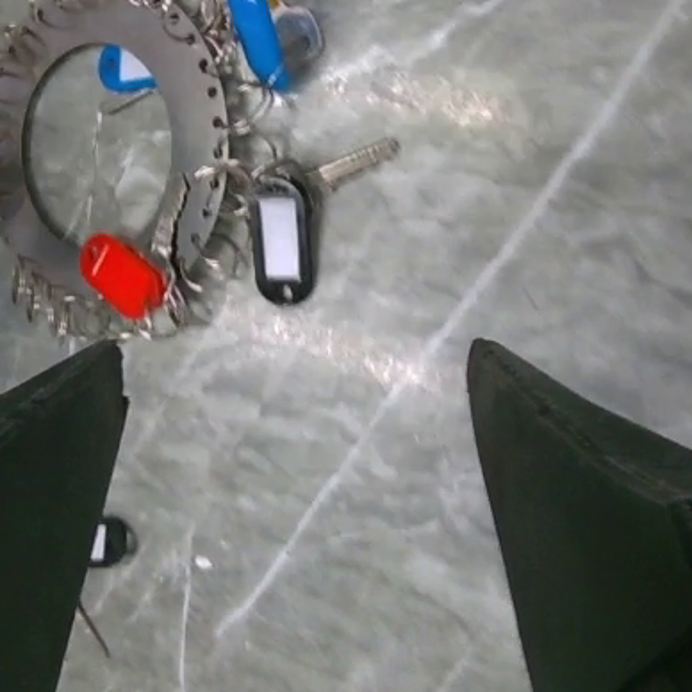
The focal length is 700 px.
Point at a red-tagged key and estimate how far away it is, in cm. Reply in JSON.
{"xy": [113, 268], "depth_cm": 28.3}
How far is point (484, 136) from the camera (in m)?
0.228
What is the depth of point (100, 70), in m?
0.289
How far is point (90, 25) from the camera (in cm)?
29.1
